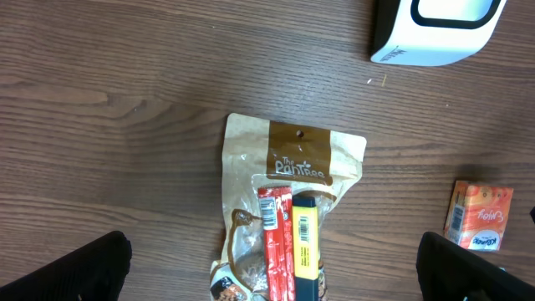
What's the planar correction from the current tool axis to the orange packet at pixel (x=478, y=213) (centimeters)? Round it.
It's 23 cm right and 12 cm down in the gripper's frame.

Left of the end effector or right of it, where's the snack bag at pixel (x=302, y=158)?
right

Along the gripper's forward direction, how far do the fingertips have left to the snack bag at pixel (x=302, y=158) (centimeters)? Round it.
18 cm along the approach axis.

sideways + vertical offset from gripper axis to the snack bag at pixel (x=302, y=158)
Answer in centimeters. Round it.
In the end effector's frame, pointing the fingers straight at the snack bag at pixel (x=302, y=158) calls for a shift of 4 cm right and 6 cm down.

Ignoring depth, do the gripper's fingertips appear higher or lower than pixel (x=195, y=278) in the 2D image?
The gripper's fingertips are higher in the 2D image.

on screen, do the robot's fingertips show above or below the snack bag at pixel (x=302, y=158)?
In the photo, the robot's fingertips are below the snack bag at pixel (x=302, y=158).

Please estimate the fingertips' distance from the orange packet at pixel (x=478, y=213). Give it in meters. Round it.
0.31 m from the fingertips.

